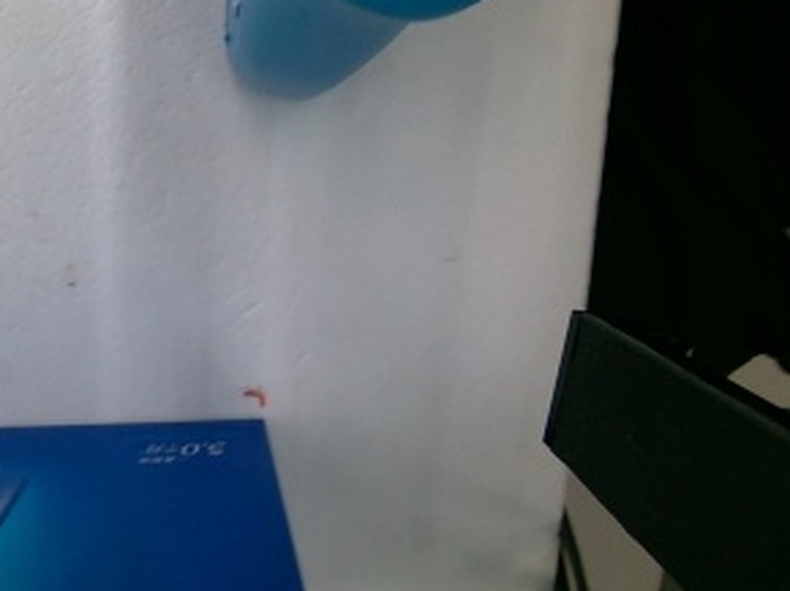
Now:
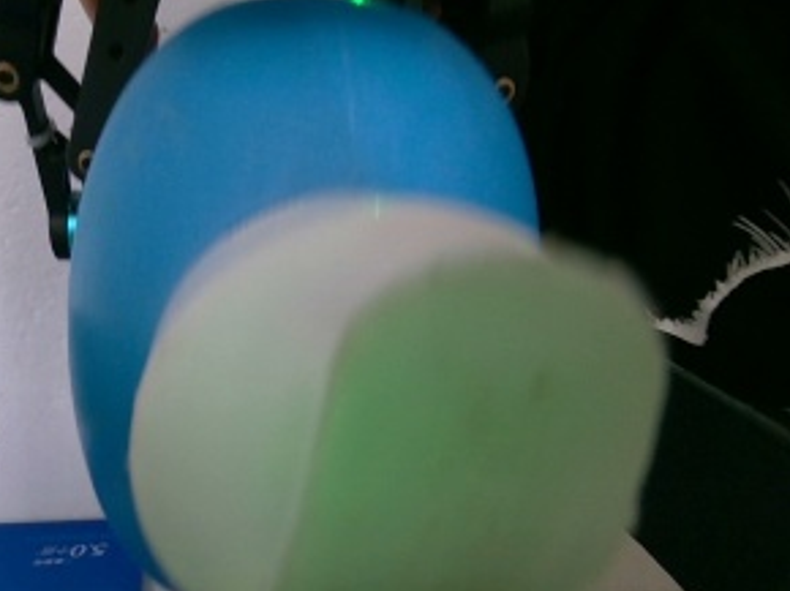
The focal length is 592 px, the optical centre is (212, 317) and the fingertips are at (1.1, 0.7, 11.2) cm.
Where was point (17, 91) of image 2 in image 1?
out of view
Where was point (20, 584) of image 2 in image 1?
[122, 483]
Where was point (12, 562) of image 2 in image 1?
[110, 461]
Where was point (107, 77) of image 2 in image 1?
out of view
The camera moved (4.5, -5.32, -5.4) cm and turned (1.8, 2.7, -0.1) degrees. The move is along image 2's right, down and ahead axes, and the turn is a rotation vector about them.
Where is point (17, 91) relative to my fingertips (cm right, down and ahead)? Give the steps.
Match in image 1: out of view, so can't triangulate
Estimated depth ~ 12.5 cm
Right of the camera = (x - centre x) * depth / focal length = (17 - 212) * 12.5 / 592 = -4.1 cm
Down from the camera = (y - centre y) * depth / focal length = (91 - 317) * 12.5 / 592 = -4.8 cm
From the fingertips = (right, down, depth) - fingertips = (-4.1, -4.8, 12.5) - (1.1, 0.7, 11.2) = (-5.2, -5.5, 1.3) cm
Between the fingers? no
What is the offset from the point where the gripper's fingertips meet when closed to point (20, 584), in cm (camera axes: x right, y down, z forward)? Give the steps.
Match in image 1: (122, 483)
Lens distortion: small
Without the rotation = (122, 483) rotated by (-1.8, -2.7, 0.1) degrees = (92, 505)
Shift in y = 505 - 584 = -79 px
Pixels from centre = 505 - 317 = 188 px
Depth = (focal length * move down - pixels from centre * move ahead) / shift = (592 * (-5.32) - 188 * (-5.4)) / (-79) = (-3149.44 - (-1015.2)) / (-79) = -2134.24 / (-79) = 27.0 cm
Right of the camera = (x - centre x) * depth / focal length = (20 - 212) * 27.0 / 592 = -8.8 cm
Down from the camera = (y - centre y) * depth / focal length = (584 - 317) * 27.0 / 592 = 12.2 cm
From the fingertips = (right, down, depth) - fingertips = (-8.8, 12.2, 27.0) - (1.1, 0.7, 11.2) = (-9.9, 11.5, 15.8) cm
Between the fingers? no
